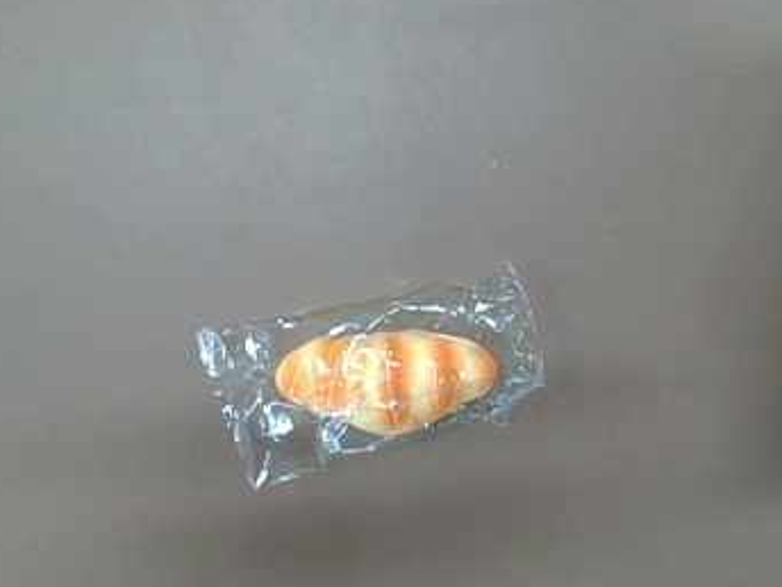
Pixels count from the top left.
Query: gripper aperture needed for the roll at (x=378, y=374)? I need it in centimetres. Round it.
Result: approximately 6 cm
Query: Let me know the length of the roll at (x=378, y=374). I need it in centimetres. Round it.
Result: approximately 13 cm
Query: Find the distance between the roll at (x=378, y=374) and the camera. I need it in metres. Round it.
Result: approximately 0.50 m
